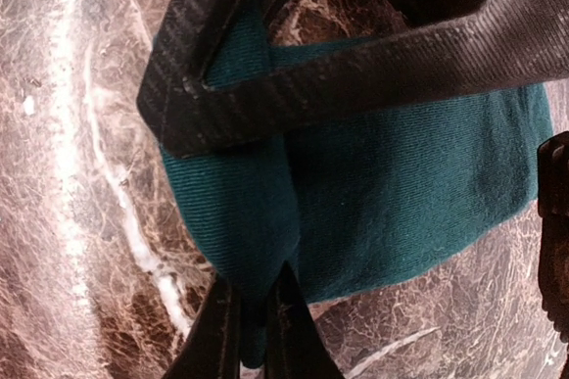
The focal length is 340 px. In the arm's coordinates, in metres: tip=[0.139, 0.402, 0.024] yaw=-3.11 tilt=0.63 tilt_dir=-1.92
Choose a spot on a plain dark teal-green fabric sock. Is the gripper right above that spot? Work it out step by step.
Plain dark teal-green fabric sock: pixel (366, 199)
Going straight down, the gripper lands at: (253, 279)
Offset right in the picture ≈ 0.040 m
Offset up in the picture ≈ 0.017 m
Picture right, in the arm's axes = (cos(yaw), sin(yaw)) = (cos(-3.11), sin(-3.11)) = (-1.000, -0.032)
Picture up, in the arm's axes = (-sin(yaw), cos(yaw)) = (0.032, -1.000)
Move = offset right · picture right + offset up · picture up = 0.040 · (-1.000, -0.032) + 0.017 · (0.032, -1.000) = (-0.039, -0.018) m
Target = tip + move = (0.139, 0.402) + (-0.039, -0.018) = (0.100, 0.384) m
Length of the move = √((-0.039)² + (-0.018)²) = 0.043 m
Lined up (within 0.02 m)? 0.043 ≥ 0.02, so no
